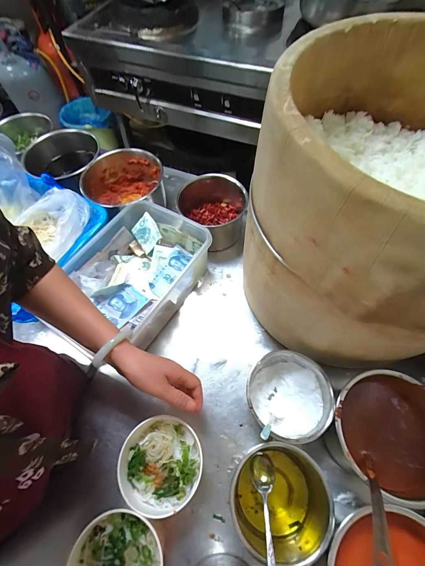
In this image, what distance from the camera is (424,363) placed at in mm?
525

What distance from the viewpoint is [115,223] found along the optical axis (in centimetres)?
61.8

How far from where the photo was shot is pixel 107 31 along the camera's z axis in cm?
120.3

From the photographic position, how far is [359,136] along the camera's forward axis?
0.429 m

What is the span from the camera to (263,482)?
366 mm

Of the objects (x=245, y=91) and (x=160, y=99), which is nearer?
(x=245, y=91)

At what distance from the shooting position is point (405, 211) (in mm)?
199

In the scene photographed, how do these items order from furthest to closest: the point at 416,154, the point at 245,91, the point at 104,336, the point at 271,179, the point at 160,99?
the point at 160,99, the point at 245,91, the point at 416,154, the point at 104,336, the point at 271,179

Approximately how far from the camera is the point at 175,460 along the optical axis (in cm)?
39.9

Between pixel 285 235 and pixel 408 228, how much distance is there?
5.09 inches

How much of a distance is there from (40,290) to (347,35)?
20.61 inches

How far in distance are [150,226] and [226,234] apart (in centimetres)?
17.7

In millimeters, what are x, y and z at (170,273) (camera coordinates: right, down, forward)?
(-88, -20, 577)

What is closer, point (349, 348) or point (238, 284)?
point (349, 348)

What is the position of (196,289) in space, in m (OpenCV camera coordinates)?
(-0.036, 0.014, 0.609)

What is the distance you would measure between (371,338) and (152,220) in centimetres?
47.1

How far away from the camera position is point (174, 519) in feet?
1.389

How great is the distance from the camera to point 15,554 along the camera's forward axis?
41.6 centimetres

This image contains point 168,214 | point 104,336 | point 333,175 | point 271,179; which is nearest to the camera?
point 333,175

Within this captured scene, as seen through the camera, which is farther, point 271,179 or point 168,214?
point 168,214

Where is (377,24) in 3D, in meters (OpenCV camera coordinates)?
(0.213, -0.334, 0.352)

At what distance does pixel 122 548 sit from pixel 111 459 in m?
0.127

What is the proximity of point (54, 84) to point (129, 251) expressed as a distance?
171.8 centimetres
